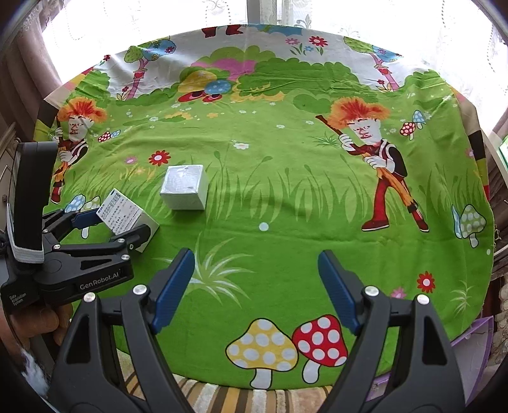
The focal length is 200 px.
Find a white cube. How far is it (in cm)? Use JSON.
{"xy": [186, 187], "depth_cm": 19.2}
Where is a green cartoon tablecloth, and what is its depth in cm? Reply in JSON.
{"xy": [285, 197], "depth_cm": 22.1}
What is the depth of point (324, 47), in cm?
33.4
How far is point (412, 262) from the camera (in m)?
0.168
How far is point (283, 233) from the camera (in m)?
0.199
